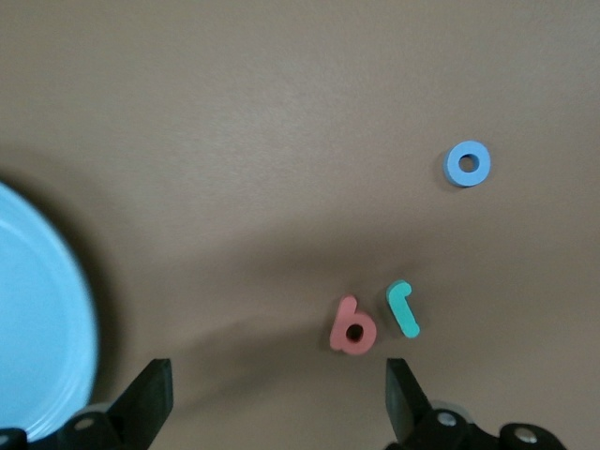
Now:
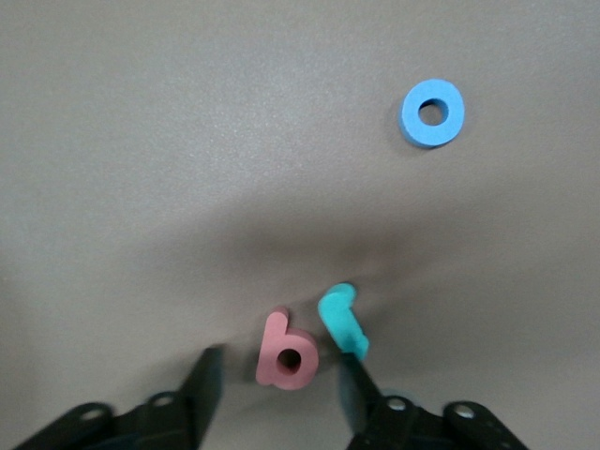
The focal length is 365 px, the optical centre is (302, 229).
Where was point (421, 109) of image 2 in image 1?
[460, 160]
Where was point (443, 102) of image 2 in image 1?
[476, 156]
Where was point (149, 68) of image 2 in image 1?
[272, 121]
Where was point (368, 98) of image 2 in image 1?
[423, 150]
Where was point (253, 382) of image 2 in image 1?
[326, 346]
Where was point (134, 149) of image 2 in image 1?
[256, 176]
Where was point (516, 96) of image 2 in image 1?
[527, 153]
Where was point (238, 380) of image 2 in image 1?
[313, 345]
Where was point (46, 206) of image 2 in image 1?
[190, 212]
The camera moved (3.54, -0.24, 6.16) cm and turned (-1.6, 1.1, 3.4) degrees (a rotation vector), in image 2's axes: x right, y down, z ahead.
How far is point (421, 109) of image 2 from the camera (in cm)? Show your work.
Match in image 1: (460, 160)
Lens distortion: small
Corrected for the turn = (460, 160) rotated by (1.6, -1.1, -3.4) degrees = (448, 141)
Parallax in y = 141 − 109 = 32 px
Pixels from centre = 141 − 229 = -88 px
Depth = (focal length × move down − pixels from centre × move ahead) ÷ parallax = (365 × (-0.24) − (-88) × 6.16) ÷ 32 = (-87.6 − (-542.08)) ÷ 32 = 454.48 ÷ 32 = 14.2 cm
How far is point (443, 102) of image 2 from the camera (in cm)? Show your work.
Match in image 1: (476, 156)
Lens distortion: small
Corrected for the turn = (476, 156) rotated by (1.6, -1.1, -3.4) degrees = (464, 136)
Parallax in y = 136 − 102 = 34 px
Pixels from centre = 136 − 229 = -93 px
Depth = (focal length × move down − pixels from centre × move ahead) ÷ parallax = (365 × (-0.24) − (-93) × 6.16) ÷ 34 = (-87.6 − (-572.88)) ÷ 34 = 485.28 ÷ 34 = 14.3 cm
